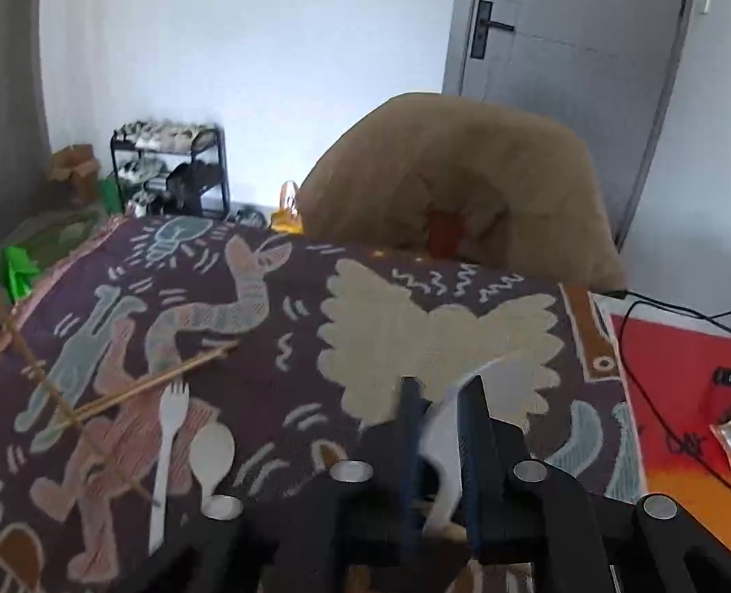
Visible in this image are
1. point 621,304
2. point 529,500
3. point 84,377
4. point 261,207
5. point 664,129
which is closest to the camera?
point 529,500

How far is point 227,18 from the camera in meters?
1.51

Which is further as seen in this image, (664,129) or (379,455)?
(664,129)

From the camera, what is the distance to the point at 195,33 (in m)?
1.59

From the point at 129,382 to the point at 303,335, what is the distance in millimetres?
183

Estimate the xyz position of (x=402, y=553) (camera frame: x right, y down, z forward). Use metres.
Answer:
(0.005, 0.046, 0.066)

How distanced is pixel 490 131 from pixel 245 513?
664 millimetres

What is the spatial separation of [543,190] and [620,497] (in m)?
0.45

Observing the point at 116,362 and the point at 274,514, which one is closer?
the point at 274,514

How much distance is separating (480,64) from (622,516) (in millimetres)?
1634

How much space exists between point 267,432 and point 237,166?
1876mm

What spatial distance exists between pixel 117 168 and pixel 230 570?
2.37 metres

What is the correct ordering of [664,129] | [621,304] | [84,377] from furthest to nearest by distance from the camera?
[664,129]
[621,304]
[84,377]

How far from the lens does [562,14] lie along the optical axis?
1.16 metres

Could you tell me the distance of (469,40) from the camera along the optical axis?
1.33m

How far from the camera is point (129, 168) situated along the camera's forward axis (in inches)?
75.06

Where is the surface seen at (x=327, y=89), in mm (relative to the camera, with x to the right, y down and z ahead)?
(-183, -851, 1608)

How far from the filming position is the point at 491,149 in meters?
0.62

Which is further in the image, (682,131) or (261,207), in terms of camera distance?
(261,207)

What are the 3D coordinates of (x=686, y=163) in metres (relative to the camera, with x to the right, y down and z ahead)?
(1.031, -0.440, 1.038)

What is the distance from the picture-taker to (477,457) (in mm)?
85

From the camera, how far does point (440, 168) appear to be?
66.5 centimetres

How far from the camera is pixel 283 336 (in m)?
0.41
